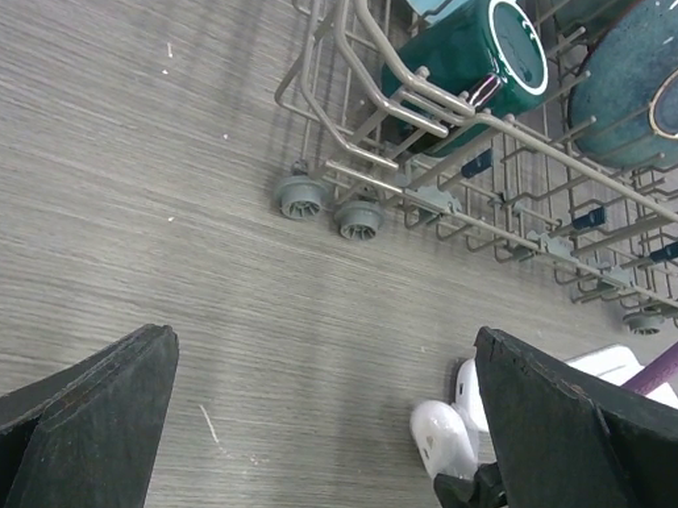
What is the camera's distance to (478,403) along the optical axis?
1.224ft

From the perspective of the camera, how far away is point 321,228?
37.0cm

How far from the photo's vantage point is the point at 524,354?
116 mm

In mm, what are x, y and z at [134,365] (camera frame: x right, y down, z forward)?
(-47, 26, 117)

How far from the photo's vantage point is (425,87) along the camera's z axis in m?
0.231

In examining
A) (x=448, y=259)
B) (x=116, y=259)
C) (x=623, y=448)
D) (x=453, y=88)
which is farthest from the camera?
(x=448, y=259)

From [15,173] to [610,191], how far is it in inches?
22.11

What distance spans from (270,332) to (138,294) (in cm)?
8.3

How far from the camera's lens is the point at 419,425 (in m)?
0.350

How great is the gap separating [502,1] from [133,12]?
0.786ft

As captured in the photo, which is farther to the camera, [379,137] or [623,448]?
[379,137]

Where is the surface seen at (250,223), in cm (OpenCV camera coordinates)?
(-5.8, -2.0, 34.3)

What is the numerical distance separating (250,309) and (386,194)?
4.72 inches

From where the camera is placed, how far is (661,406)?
0.087 meters

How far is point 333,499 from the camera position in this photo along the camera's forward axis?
0.318 meters

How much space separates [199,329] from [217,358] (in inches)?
0.81

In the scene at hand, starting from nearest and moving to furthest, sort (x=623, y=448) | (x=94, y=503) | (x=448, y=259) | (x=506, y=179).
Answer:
(x=623, y=448)
(x=94, y=503)
(x=448, y=259)
(x=506, y=179)

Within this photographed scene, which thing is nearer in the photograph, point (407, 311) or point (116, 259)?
point (116, 259)

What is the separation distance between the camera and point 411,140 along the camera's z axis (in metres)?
0.269

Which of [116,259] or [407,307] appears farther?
[407,307]

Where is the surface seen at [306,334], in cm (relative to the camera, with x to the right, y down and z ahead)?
(-2.2, 5.4, 34.1)

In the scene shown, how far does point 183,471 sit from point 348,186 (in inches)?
7.86

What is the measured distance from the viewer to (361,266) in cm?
37.8
